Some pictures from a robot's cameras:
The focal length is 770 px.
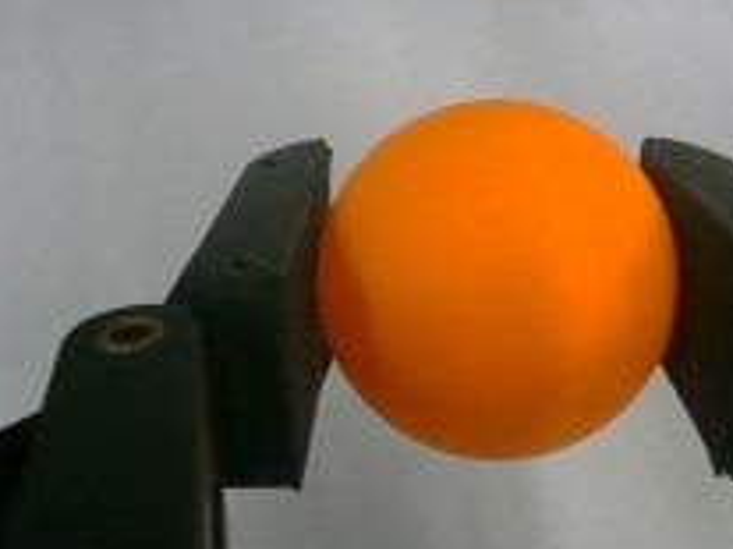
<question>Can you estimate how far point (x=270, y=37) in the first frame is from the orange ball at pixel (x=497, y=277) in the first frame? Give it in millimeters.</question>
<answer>147</answer>
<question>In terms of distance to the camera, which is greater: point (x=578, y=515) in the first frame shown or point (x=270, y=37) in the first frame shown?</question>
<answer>point (x=270, y=37) in the first frame shown</answer>
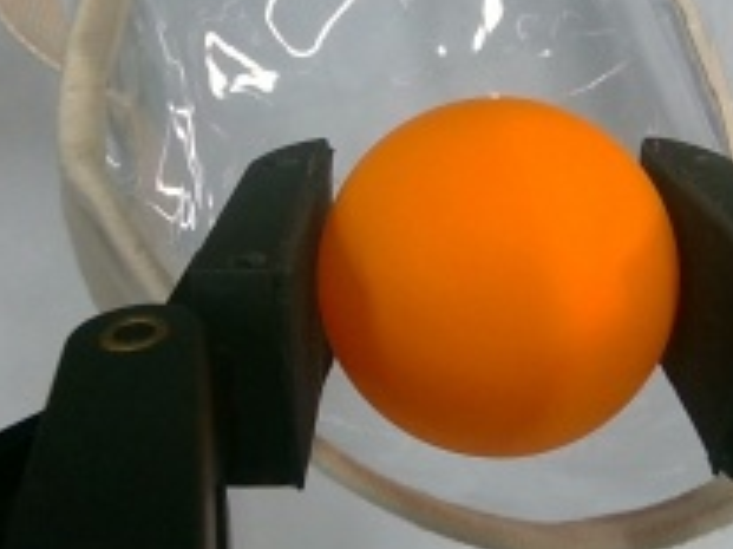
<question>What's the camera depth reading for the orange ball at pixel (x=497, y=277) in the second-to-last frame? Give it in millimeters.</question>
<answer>83</answer>
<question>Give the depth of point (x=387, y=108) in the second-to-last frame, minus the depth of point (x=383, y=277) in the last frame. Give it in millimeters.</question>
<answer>113</answer>
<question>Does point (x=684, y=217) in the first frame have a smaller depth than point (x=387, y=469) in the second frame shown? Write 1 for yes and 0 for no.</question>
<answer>1</answer>
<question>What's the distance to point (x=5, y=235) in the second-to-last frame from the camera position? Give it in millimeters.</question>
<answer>212</answer>
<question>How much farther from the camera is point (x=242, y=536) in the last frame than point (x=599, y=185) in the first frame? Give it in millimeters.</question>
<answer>216</answer>
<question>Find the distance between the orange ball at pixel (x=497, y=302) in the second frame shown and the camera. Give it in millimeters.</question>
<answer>83</answer>
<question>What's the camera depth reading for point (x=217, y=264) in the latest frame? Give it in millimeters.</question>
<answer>80</answer>
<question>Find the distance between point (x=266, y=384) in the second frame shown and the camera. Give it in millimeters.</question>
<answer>82</answer>
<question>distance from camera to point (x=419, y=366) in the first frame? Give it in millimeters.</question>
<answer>87</answer>
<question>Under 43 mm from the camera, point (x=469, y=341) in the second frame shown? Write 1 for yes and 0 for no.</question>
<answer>0</answer>
